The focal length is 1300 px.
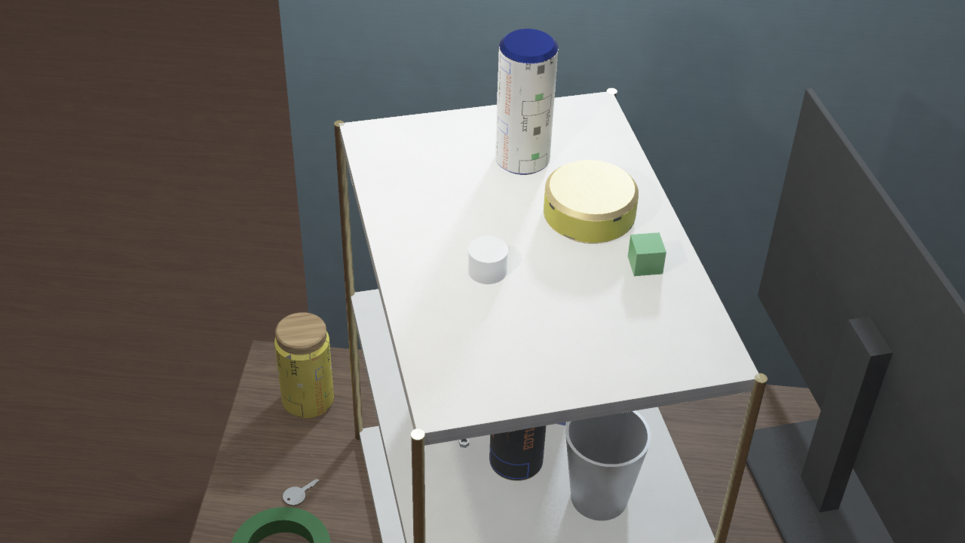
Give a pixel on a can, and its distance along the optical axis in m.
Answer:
(590, 201), 1.162 m

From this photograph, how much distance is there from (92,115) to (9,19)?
53.2 centimetres

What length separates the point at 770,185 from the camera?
1.92 m

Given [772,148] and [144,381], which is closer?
[772,148]

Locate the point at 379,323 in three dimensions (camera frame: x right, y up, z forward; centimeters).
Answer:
(-11.2, -5.7, 142.2)

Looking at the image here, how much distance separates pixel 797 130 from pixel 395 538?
664mm

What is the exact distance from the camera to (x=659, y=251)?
44.46 inches

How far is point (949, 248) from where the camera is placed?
196.4 cm

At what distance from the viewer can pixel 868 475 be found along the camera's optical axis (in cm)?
146.6

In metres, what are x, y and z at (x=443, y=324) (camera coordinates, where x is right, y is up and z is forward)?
(-0.033, -0.045, 1.095)

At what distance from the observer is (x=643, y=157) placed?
126.7cm

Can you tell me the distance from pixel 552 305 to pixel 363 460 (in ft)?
1.85

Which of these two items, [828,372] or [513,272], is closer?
[513,272]

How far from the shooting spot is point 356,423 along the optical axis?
1.60m

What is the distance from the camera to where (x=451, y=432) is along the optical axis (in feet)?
3.33

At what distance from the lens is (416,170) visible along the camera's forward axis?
4.086ft

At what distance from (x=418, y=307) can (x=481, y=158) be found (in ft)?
0.70

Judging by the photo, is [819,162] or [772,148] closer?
[819,162]
